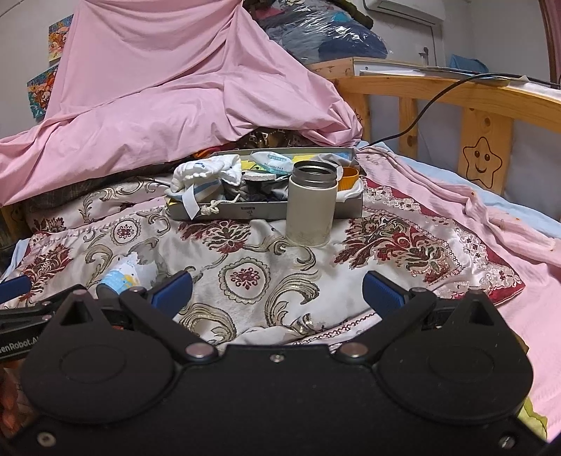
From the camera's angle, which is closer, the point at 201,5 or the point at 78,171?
the point at 78,171

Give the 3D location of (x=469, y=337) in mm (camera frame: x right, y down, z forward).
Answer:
(52, 33, 51)

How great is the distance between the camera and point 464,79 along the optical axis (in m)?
0.335

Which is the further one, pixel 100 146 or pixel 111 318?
pixel 100 146

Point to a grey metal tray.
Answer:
[266,212]

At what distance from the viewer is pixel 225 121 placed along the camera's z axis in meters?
0.669

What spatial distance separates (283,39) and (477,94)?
973 millimetres

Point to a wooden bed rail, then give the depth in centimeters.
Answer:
(455, 101), 38.0 centimeters

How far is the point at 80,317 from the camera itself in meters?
0.069

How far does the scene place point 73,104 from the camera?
89.9 centimetres

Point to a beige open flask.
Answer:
[310,207]

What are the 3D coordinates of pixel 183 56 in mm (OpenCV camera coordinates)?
(-488, -825, 1062)

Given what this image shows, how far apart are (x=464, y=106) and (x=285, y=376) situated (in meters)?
0.540

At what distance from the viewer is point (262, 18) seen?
101.1 cm

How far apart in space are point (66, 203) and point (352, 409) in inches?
28.15

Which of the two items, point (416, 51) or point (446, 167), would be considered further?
point (416, 51)

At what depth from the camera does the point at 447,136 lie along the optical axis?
453mm

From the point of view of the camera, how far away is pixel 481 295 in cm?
7.2

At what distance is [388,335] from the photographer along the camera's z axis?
0.060 metres

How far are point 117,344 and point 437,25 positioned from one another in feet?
9.624

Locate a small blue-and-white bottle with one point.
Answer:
(117, 279)
